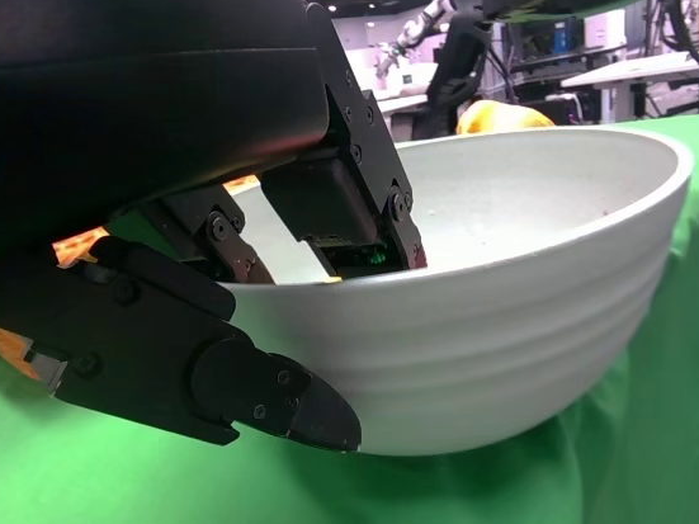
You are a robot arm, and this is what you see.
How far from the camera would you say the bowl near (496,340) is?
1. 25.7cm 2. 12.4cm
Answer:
2
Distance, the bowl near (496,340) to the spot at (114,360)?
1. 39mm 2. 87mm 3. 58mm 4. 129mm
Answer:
2
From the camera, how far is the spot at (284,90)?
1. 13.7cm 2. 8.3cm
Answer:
2
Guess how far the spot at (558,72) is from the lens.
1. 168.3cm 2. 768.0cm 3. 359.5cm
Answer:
3
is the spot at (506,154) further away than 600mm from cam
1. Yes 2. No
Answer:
2
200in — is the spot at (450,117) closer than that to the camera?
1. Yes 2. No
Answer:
1
